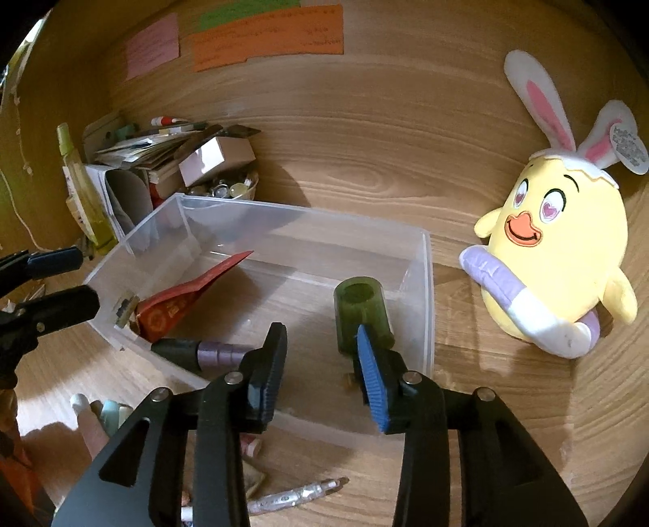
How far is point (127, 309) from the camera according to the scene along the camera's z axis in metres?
0.17

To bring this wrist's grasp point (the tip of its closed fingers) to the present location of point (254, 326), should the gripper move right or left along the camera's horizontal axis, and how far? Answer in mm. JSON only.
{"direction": "left", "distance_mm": 59}

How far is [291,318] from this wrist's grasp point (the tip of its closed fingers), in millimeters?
95

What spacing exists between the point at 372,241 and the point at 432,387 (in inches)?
6.01

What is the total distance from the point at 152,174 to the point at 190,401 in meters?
0.30

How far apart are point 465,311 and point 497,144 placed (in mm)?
186

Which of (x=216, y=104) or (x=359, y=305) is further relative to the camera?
(x=216, y=104)

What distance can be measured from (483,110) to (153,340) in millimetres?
373

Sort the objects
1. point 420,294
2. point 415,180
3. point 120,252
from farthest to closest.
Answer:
point 415,180
point 120,252
point 420,294

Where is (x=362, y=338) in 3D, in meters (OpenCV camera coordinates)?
(0.019, 0.031, 0.109)

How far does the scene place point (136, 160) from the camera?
0.20m

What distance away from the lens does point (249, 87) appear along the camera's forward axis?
0.24 m

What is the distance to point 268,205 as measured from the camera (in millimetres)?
213

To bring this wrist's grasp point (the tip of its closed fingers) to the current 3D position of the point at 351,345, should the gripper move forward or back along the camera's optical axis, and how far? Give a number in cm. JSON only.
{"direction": "forward", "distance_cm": 3.8}

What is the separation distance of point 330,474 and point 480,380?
14.3 centimetres

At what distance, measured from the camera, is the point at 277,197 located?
343mm

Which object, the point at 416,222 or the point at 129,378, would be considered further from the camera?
the point at 416,222

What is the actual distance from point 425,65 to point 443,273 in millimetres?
230

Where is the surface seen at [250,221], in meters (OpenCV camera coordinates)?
(-0.067, -0.046, 0.233)

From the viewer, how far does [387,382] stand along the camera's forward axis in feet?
0.25

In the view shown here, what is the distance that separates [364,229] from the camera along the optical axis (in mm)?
203

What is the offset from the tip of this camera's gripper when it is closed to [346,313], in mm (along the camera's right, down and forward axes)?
(18, -4, 51)

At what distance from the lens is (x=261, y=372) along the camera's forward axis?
7.8 cm

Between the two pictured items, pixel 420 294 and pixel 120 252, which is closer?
pixel 420 294

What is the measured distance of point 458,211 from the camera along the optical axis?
27.0cm

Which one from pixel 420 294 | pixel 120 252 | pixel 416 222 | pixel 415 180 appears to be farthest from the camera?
pixel 416 222

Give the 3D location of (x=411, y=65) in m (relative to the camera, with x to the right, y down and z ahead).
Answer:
(0.093, -0.206, 0.179)
